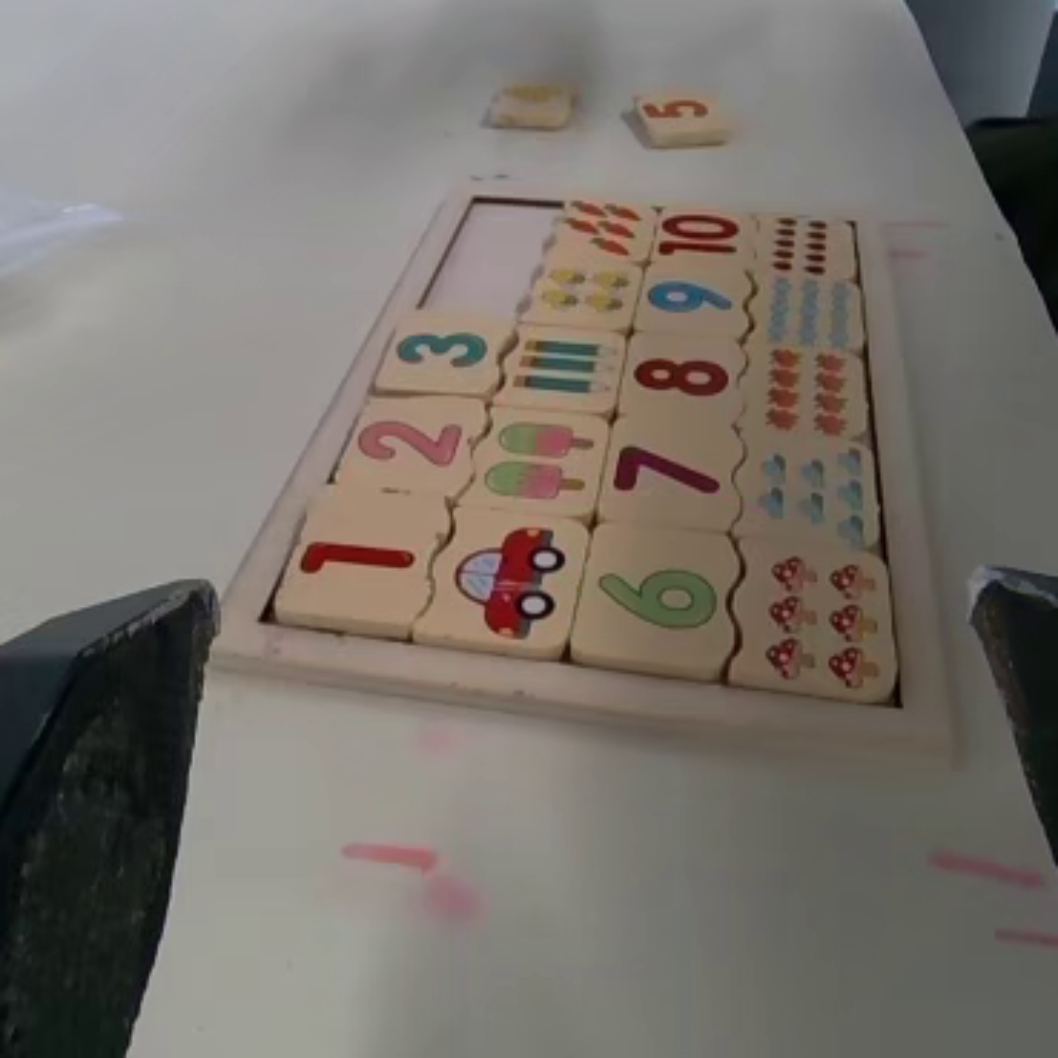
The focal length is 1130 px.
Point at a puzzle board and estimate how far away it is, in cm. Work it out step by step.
Pixel: (600, 488)
Endpoints: (312, 435), (918, 489)
Span in pixels = √((918 − 312)² + (489 − 435)²) = 608 px
True span ≈ 12.8 cm
Distance from the camera = focal length × true span ÷ span in pixels = 1130 × 12.8 ÷ 608 = 23.8 cm
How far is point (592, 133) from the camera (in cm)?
39.0
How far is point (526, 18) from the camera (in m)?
0.485
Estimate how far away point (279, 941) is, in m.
0.158
